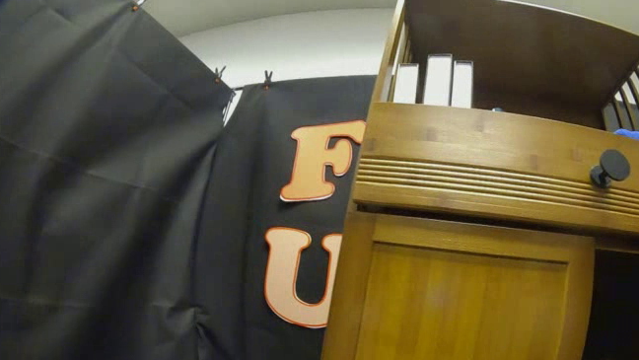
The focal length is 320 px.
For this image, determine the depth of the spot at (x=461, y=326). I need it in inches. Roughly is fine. Around 10 in.
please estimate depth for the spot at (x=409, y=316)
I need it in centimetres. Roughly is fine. Depth: 27 cm.
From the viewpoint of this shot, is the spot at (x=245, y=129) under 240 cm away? Yes.
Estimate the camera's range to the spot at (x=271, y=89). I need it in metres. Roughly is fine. Close to 1.30 m.
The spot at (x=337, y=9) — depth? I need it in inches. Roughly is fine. About 91 in from the camera.
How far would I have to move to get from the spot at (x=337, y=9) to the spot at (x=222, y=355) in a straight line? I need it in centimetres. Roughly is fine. That's roughly 273 cm.
